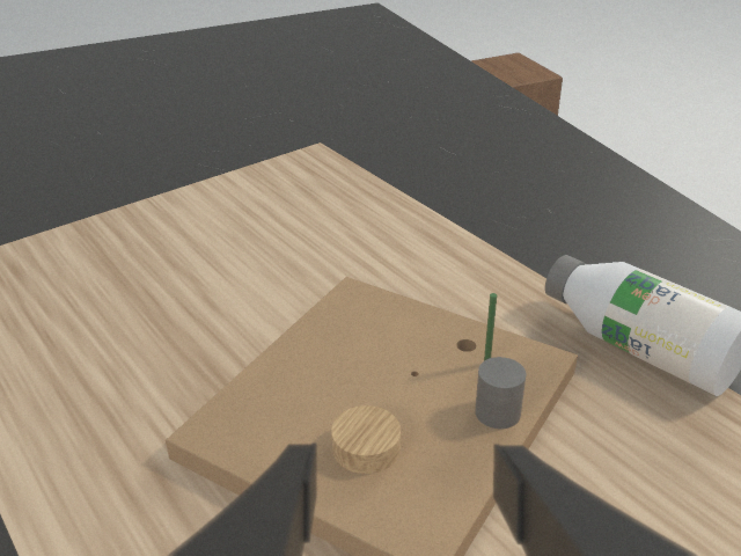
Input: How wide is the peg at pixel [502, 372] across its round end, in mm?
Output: 25
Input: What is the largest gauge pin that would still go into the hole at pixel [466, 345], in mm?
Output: 12
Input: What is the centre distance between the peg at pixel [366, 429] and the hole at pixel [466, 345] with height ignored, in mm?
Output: 105
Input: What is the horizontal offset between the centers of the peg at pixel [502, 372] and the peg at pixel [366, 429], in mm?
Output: 78
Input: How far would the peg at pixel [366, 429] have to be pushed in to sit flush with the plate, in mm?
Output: 13
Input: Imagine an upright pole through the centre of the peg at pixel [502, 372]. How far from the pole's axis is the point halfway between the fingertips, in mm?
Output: 227
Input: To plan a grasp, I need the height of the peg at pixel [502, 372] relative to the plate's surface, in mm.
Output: 30
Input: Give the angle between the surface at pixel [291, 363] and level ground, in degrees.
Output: 0
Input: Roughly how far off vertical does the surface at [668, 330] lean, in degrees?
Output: 32
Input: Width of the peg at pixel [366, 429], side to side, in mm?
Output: 36
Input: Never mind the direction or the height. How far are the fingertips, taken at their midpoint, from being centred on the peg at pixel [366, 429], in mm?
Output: 192
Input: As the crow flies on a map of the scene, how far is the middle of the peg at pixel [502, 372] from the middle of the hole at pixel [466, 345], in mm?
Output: 60
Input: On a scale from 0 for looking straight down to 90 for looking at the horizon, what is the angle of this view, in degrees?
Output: 56
